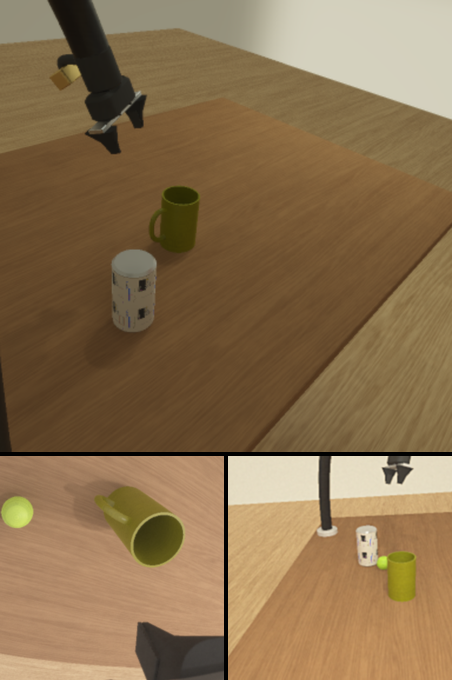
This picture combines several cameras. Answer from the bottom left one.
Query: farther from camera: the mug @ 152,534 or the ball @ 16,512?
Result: The mug, it's more distant.
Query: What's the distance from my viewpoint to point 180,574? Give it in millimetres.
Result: 489 mm or so.
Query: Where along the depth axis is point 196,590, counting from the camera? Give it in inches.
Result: 21.0 in, roughly.
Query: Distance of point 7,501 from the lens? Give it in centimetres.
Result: Somewhere near 28.5 cm.
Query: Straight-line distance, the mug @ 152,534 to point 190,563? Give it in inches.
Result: About 6.5 in, straight-line.
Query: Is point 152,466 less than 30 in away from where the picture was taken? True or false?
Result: True.
